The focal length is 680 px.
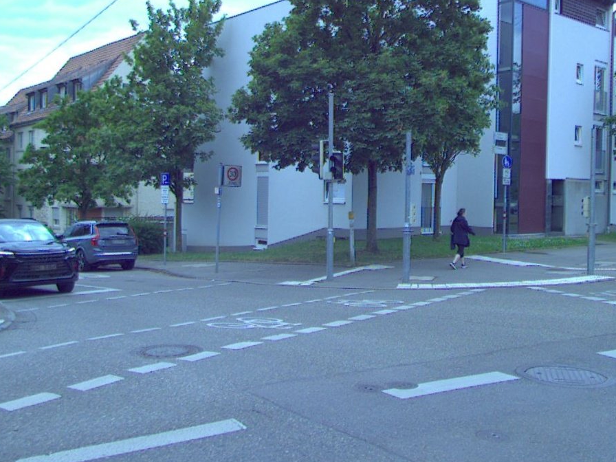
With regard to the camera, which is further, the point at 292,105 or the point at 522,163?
the point at 522,163

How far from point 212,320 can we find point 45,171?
101 ft

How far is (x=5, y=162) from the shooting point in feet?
181

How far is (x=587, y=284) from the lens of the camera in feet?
43.5

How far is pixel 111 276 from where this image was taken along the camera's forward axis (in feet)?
57.1

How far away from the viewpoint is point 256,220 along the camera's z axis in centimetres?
2997

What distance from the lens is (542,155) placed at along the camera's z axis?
2993 centimetres

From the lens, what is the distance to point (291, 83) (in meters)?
17.3

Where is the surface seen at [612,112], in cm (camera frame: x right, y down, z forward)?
(1357, -511, 3083)

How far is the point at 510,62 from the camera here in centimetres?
2816

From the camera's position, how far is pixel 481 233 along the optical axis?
26725mm

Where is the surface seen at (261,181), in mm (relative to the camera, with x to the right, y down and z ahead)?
(-2071, -2123, 29787)

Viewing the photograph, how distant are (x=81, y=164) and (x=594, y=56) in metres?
26.7

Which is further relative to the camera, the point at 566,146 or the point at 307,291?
the point at 566,146

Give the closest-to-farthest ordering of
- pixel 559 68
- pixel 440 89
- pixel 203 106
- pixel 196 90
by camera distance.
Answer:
pixel 440 89 → pixel 203 106 → pixel 559 68 → pixel 196 90

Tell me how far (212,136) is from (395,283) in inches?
778

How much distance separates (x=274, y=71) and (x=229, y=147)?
43.2ft

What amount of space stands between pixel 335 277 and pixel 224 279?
8.58 feet

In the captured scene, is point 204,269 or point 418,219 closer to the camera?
point 204,269

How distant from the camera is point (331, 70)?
1864cm

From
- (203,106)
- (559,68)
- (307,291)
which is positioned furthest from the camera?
(559,68)

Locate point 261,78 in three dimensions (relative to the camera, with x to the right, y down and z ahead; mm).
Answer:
(-1257, -3911, 17879)

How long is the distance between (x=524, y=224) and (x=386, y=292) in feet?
60.9
